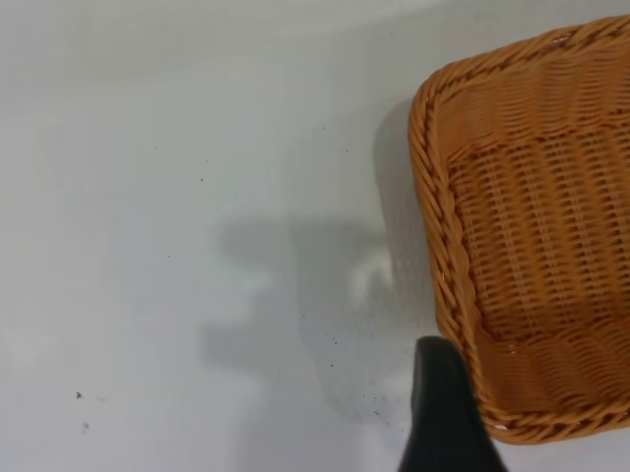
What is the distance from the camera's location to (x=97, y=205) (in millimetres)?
404

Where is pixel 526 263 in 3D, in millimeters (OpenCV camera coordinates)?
(131, 13, 389)

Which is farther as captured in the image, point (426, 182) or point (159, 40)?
point (159, 40)

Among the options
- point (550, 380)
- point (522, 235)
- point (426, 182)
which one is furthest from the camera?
point (522, 235)

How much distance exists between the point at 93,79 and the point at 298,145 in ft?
0.474

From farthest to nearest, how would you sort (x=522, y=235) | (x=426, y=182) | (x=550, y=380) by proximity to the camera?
(x=522, y=235), (x=550, y=380), (x=426, y=182)

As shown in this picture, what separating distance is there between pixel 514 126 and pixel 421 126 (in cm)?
9.1

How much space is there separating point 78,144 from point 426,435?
0.374 meters

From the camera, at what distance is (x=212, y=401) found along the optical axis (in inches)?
15.66

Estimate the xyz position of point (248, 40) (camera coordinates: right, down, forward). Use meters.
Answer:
(-0.050, -0.138, 0.411)

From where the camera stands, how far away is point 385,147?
16.12 inches

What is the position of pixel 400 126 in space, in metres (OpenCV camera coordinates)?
(0.053, -0.080, 0.411)

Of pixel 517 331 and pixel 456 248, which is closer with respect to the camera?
pixel 456 248

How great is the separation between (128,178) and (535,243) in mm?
271

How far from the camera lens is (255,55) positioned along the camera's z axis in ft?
1.347

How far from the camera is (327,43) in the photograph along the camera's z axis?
41.2cm

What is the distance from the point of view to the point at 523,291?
38.7cm

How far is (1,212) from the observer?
403mm

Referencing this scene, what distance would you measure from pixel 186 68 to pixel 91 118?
7.2 cm

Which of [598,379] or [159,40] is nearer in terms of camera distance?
[598,379]

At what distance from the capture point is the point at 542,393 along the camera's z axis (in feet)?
1.123

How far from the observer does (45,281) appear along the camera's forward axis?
1.314 feet

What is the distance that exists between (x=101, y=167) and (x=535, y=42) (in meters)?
0.278
